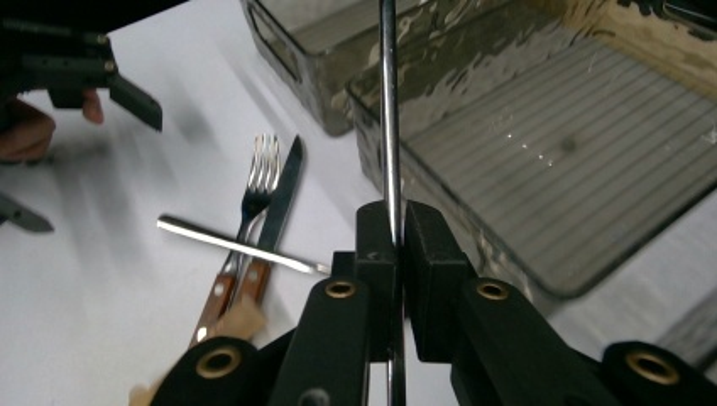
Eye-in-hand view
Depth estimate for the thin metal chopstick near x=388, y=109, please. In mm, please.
103mm
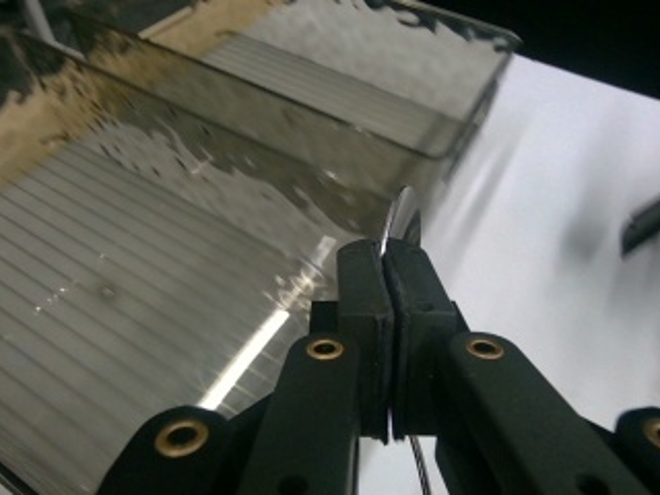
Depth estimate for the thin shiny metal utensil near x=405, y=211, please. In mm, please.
131mm
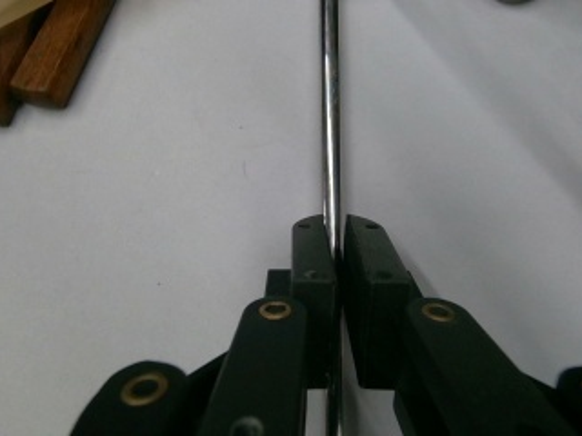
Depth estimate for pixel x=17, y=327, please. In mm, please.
112mm
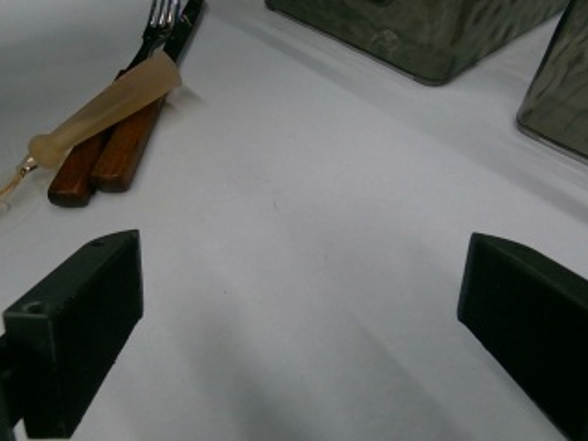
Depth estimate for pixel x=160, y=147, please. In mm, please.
190mm
